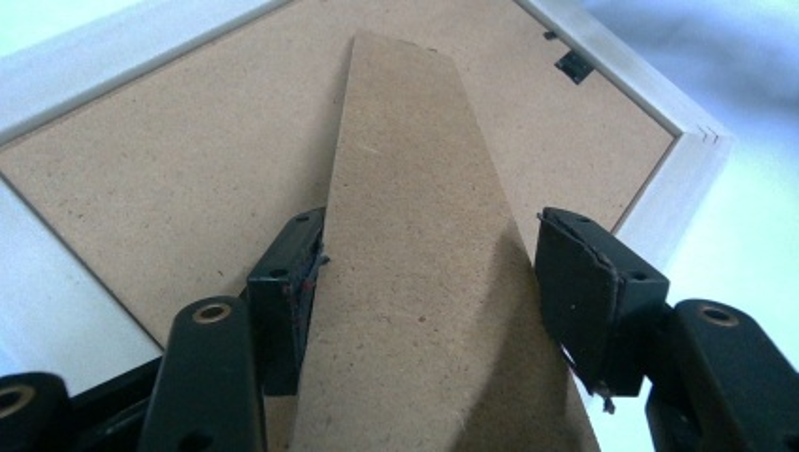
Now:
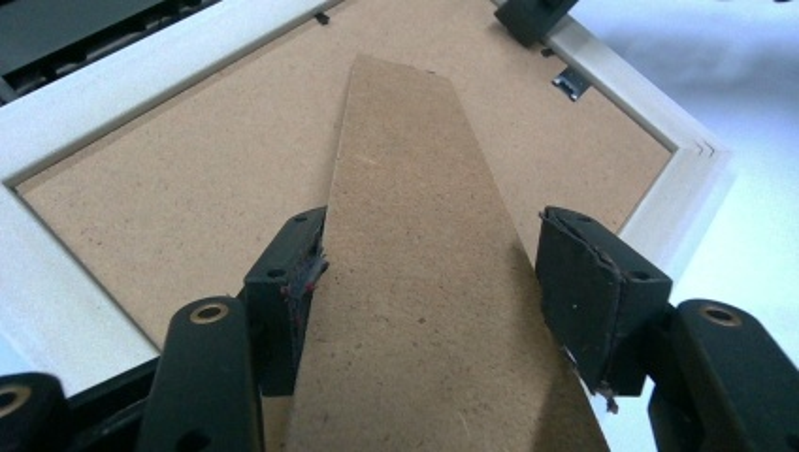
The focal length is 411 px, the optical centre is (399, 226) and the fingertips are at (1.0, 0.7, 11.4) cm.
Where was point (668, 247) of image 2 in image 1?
[675, 230]
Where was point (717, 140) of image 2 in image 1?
[720, 126]
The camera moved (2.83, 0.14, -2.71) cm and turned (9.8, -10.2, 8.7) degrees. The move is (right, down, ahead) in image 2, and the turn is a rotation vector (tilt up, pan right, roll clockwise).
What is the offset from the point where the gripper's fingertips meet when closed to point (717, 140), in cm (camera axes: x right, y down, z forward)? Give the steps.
Same point in image 1: (720, 126)
Lens distortion: small
Without the rotation = (720, 126) rotated by (-9.8, 10.2, -8.7) degrees = (823, 128)
Parallax in x = 823 − 717 = 106 px
Pixels from centre = 823 − 399 = 424 px
Depth = (focal length × move right − pixels from centre × move ahead) / parallax = (411 × 2.83 − 424 × (-2.71)) / 106 = (1163.13 − (-1149.04)) / 106 = 2312.17 / 106 = 21.8 cm
Right of the camera ≈ 17.1 cm
Down from the camera ≈ -4.6 cm
From the fingertips = (right, down, depth) − fingertips = (17.1, -4.6, 21.8) − (1.0, 0.7, 11.4) = (16.1, -5.3, 10.4) cm
Would the fingertips close on that exact spot? no
